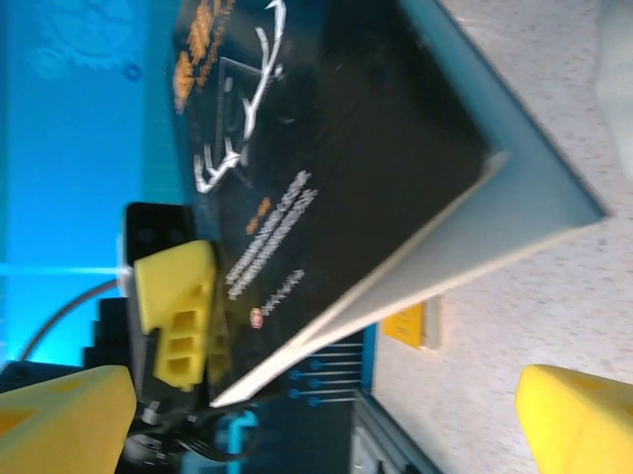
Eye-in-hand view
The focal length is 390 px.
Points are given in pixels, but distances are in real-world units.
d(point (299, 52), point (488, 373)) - 39.9 centimeters
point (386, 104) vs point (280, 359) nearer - point (386, 104)
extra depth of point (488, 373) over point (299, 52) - 29.8 centimeters
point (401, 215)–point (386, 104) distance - 2.3 centimeters
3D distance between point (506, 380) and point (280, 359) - 34.1 centimeters
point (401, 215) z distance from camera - 7.5 centimeters
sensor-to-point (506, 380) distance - 37.8 centimeters
